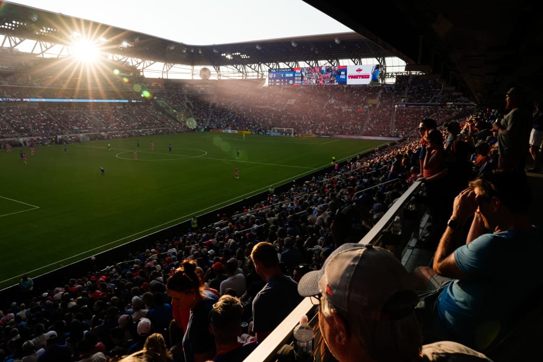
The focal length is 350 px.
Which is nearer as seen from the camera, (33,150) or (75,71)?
(33,150)

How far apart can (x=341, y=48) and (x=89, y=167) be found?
173 ft

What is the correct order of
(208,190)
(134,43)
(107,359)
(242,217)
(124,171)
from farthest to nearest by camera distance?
1. (134,43)
2. (124,171)
3. (208,190)
4. (242,217)
5. (107,359)

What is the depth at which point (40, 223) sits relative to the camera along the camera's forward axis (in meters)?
20.3

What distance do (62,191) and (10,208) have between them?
3.96 meters

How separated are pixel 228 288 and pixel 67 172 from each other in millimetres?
32243

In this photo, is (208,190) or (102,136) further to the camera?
(102,136)

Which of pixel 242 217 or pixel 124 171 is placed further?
pixel 124 171

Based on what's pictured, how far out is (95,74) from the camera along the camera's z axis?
7275cm

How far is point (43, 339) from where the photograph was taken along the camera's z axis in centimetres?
733

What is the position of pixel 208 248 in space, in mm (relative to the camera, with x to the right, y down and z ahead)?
(-2231, 2358, 12367)

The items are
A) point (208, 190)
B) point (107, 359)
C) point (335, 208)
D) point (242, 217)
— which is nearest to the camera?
point (107, 359)

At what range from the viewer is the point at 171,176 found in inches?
1249

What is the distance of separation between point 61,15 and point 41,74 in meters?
17.1

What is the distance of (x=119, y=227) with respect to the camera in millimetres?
19859

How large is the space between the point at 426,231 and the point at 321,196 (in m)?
9.67

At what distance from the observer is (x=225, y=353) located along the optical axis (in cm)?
308

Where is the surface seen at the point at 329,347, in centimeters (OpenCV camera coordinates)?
(27, 78, 164)

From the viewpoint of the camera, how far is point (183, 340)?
3.69m

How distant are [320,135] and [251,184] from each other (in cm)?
4003

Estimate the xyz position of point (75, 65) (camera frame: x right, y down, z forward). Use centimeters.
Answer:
(-3837, -2265, 6875)

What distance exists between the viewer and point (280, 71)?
79125 millimetres

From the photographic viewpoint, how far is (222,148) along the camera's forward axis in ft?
162
